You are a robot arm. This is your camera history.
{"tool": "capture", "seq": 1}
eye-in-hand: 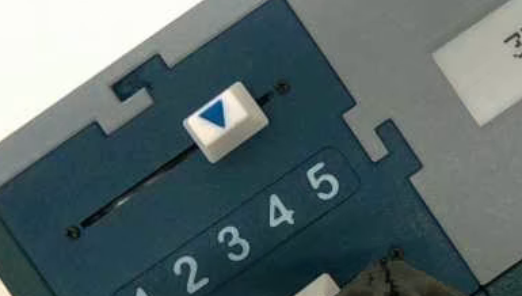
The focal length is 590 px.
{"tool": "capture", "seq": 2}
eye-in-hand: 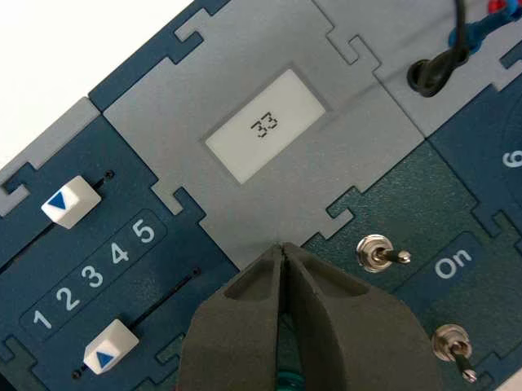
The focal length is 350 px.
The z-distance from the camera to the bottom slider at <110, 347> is 0.142 m.
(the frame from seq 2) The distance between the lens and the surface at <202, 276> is 0.153 m.
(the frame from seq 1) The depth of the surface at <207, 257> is 0.165 m.
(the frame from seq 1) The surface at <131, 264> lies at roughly 0.167 m from the camera.
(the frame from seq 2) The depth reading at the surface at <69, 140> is 0.150 m.
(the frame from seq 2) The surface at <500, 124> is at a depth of 0.154 m.
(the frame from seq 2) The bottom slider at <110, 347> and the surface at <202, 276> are 0.046 m apart.
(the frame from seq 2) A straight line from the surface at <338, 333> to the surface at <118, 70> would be 0.136 m long.
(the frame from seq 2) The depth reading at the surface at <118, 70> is 0.150 m.
